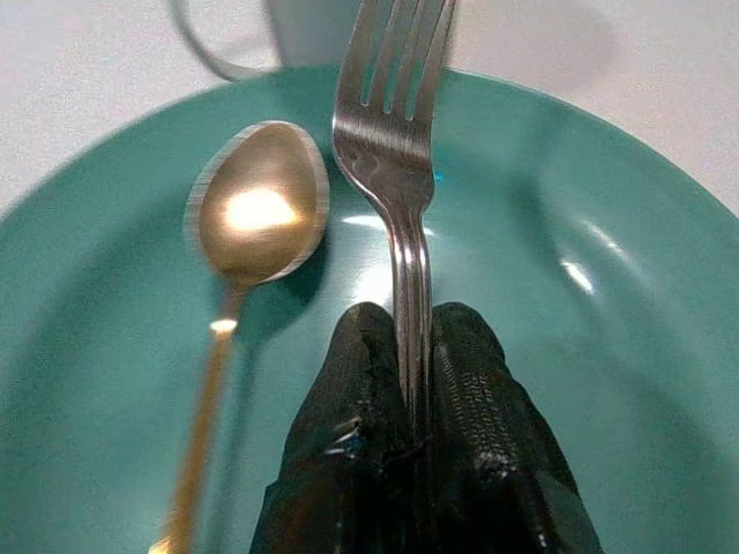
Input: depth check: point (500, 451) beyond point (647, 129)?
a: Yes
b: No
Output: b
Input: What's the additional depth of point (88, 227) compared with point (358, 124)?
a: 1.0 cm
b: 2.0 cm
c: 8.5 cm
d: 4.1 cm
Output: b
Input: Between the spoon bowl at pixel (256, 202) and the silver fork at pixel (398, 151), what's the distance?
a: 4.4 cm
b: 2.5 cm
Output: a
